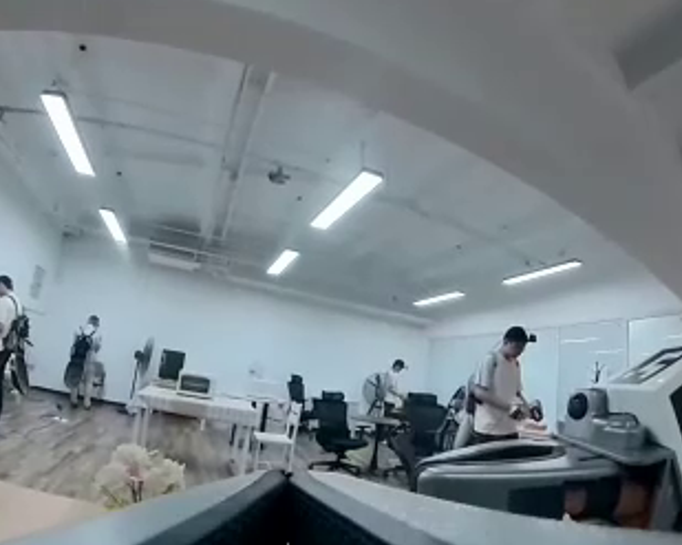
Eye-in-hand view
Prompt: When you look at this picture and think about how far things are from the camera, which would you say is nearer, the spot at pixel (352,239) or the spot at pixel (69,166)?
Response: The spot at pixel (69,166).

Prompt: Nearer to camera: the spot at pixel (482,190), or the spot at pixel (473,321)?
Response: The spot at pixel (482,190).

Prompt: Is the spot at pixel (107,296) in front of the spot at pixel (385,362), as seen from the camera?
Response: Yep.

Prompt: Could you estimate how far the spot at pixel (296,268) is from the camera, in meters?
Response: Roughly 6.0 m.

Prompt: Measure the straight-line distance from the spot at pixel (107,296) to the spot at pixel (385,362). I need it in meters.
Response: Roughly 5.2 m.

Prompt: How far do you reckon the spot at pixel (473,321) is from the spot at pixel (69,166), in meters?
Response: Roughly 6.9 m.

